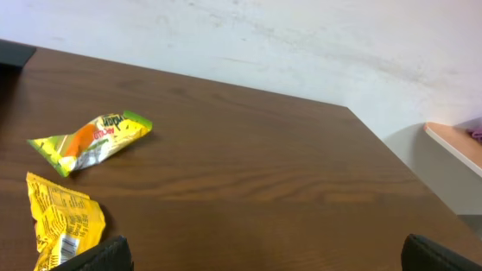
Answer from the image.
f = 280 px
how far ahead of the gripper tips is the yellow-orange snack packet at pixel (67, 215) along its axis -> About 10.2 cm
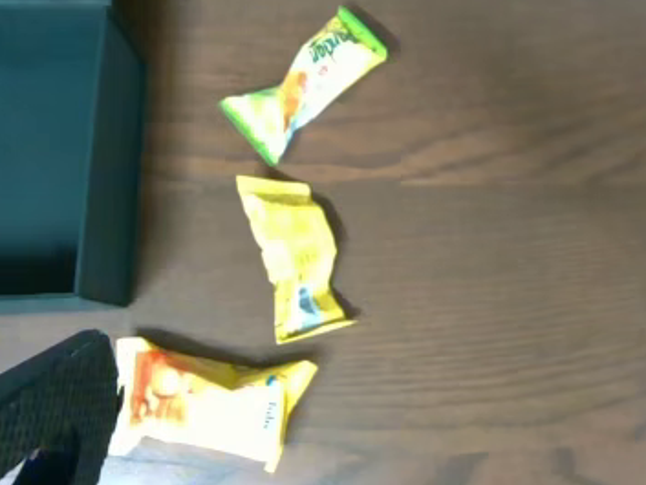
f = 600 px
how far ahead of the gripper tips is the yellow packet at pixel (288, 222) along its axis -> About 26.0 cm
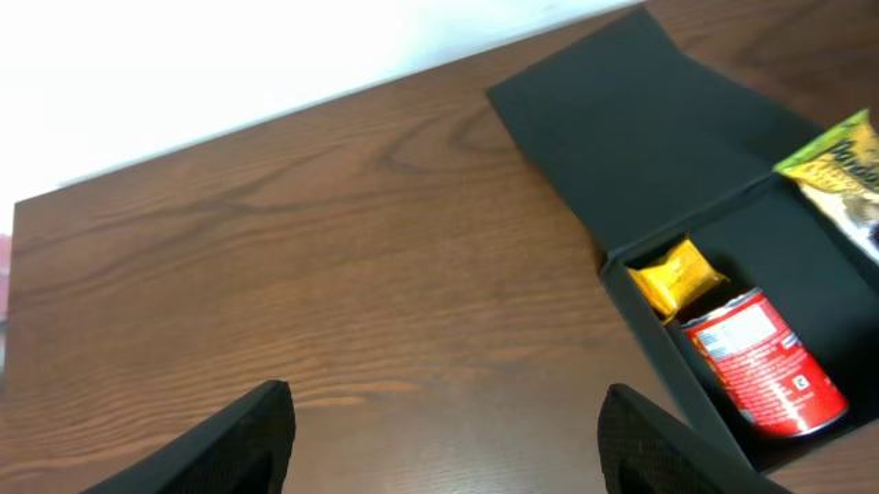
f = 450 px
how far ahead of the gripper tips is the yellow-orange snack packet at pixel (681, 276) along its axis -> About 27.1 cm
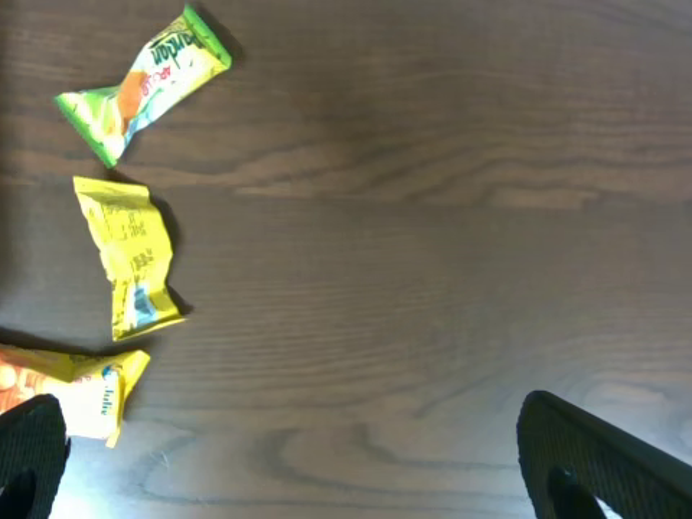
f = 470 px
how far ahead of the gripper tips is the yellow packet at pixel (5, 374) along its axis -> About 15.8 cm
